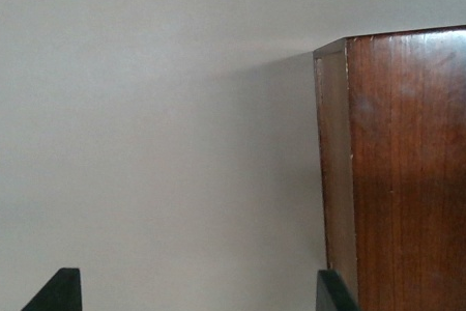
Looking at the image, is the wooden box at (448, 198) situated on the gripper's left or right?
Right!
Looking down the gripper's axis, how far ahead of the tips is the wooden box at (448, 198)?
Around 22.1 centimetres forward.
